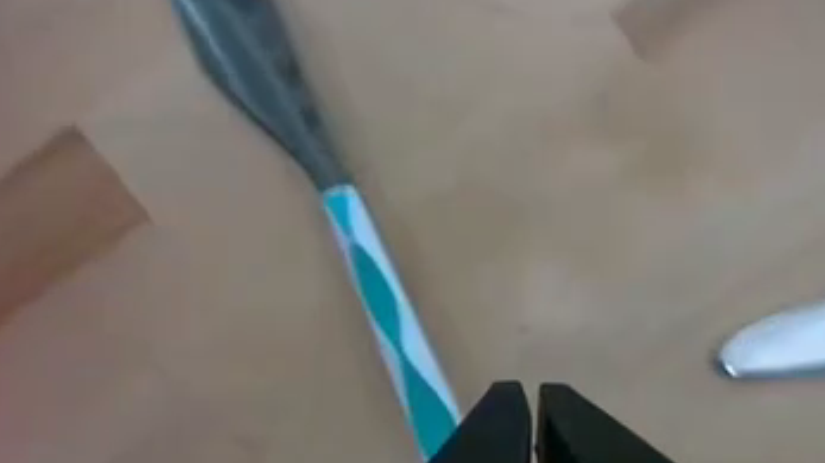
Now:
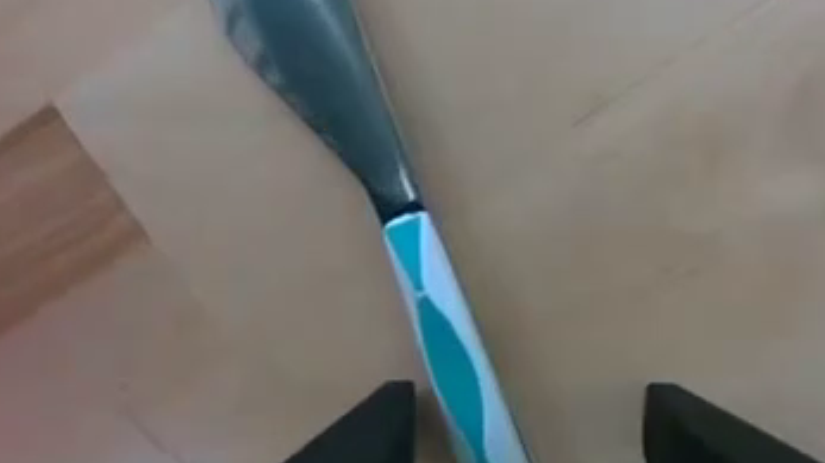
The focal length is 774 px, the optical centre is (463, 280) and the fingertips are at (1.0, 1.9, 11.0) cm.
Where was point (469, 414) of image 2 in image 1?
[390, 324]
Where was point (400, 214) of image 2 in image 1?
[332, 186]
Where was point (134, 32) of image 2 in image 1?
[135, 72]
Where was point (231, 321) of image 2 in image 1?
[213, 276]
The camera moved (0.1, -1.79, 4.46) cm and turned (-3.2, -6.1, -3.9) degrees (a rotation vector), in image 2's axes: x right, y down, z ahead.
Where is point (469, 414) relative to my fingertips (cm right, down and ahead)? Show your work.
Same point in image 1: (390, 324)
Lens distortion: small
Without the rotation = (390, 324) rotated by (3.2, 6.1, 3.9) degrees = (471, 278)
Shift in y = 278 - 414 = -136 px
Pixels from centre = 278 - 280 = -2 px
Depth = (focal length * move down - pixels from centre * move ahead) / shift = (774 * (-1.79) - (-2) * 4.46) / (-136) = (-1385.46 - (-8.92)) / (-136) = -1376.54 / (-136) = 10.1 cm
Right of the camera = (x - centre x) * depth / focal length = (469 - 463) * 10.1 / 774 = 0.1 cm
Down from the camera = (y - centre y) * depth / focal length = (414 - 280) * 10.1 / 774 = 1.7 cm
Offset = (right, down, depth) - fingertips = (0.1, 1.7, 10.1) - (1.0, 1.9, 11.0) = (-0.9, -0.2, -0.9) cm
Between the fingers? yes
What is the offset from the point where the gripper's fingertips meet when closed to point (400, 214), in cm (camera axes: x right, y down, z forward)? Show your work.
Same point in image 1: (332, 186)
Lens distortion: small
Without the rotation = (332, 186) rotated by (3.2, 6.1, 3.9) degrees = (423, 137)
Shift in y = 137 - 214 = -77 px
Pixels from centre = 137 - 280 = -143 px
Depth = (focal length * move down - pixels from centre * move ahead) / shift = (774 * (-1.79) - (-143) * 4.46) / (-77) = (-1385.46 - (-637.78)) / (-77) = -747.68 / (-77) = 9.7 cm
Right of the camera = (x - centre x) * depth / focal length = (400 - 463) * 9.7 / 774 = -0.8 cm
Down from the camera = (y - centre y) * depth / focal length = (214 - 280) * 9.7 / 774 = -0.8 cm
Offset = (right, down, depth) - fingertips = (-0.8, -0.8, 9.7) - (1.0, 1.9, 11.0) = (-1.8, -2.7, -1.3) cm
Between the fingers? no
